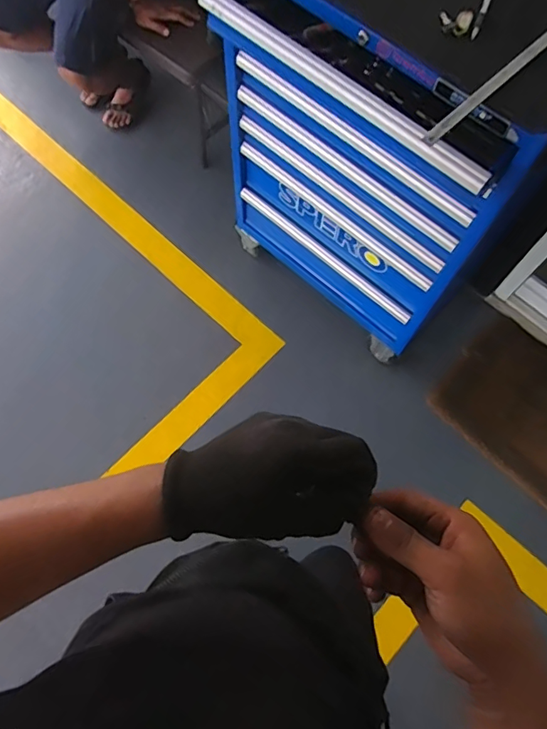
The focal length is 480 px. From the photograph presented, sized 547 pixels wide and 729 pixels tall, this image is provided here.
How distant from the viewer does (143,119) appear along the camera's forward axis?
5.785 feet

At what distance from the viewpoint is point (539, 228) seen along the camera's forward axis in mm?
1409

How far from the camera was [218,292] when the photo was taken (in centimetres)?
158.3

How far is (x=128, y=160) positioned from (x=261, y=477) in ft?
5.872

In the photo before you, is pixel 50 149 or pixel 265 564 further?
pixel 50 149

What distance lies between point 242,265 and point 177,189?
0.410 meters

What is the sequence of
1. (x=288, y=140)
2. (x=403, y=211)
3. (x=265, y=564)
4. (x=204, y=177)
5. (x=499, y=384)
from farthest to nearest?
(x=204, y=177)
(x=499, y=384)
(x=288, y=140)
(x=403, y=211)
(x=265, y=564)

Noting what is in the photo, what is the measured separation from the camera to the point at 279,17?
0.882 m

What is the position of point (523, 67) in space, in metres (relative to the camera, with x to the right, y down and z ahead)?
(0.360, -0.426, 0.729)

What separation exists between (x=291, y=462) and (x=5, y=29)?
5.663ft

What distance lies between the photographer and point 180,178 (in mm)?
1774

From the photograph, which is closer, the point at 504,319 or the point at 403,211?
the point at 403,211

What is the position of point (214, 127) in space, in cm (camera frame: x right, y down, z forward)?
(-20.1, -79.2, 166.9)

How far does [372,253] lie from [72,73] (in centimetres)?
98.7

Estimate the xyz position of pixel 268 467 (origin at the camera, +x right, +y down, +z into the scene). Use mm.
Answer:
(-3, 69, 312)

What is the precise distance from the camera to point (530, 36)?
754 millimetres

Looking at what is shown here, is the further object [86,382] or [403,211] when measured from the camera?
[86,382]

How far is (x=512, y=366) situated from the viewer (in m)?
1.572

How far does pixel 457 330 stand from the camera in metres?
1.593

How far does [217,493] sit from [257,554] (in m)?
0.271

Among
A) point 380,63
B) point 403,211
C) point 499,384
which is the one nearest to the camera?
point 380,63

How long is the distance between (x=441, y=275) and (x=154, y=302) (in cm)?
96.8

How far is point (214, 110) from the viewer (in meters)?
1.633
